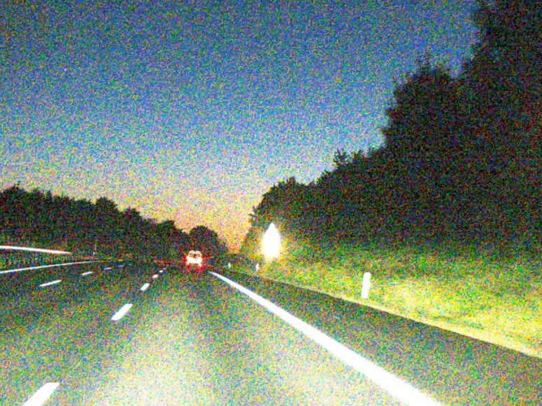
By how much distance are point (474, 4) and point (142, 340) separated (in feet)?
78.4

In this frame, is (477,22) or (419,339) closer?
(419,339)

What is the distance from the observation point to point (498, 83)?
127 ft

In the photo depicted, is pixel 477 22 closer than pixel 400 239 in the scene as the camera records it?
Yes

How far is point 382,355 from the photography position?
16.6 m

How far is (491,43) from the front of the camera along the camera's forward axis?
1520 inches

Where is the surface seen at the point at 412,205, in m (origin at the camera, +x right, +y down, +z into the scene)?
(6.17, 0.09, 49.90)

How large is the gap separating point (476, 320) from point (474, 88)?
1678cm

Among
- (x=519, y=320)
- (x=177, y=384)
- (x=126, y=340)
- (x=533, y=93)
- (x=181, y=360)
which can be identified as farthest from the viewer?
(x=533, y=93)

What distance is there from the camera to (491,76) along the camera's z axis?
3851 centimetres

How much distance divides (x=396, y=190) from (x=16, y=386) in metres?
46.0

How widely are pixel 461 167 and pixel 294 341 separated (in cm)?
2122

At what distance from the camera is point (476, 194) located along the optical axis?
123 feet

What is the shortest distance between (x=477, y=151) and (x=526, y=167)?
9146 mm

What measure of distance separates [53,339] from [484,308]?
10194 millimetres

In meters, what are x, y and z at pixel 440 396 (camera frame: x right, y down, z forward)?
(1.78, 1.95, 11.96)

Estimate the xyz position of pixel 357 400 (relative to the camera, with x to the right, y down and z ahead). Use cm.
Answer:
(88, 193, 1160)

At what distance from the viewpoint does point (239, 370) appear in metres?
14.1

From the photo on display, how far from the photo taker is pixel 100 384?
12432 millimetres

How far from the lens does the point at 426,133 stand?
196ft

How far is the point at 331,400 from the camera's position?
11511 millimetres

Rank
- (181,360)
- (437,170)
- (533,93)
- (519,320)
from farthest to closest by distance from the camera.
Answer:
1. (437,170)
2. (533,93)
3. (519,320)
4. (181,360)

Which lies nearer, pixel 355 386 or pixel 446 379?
pixel 355 386
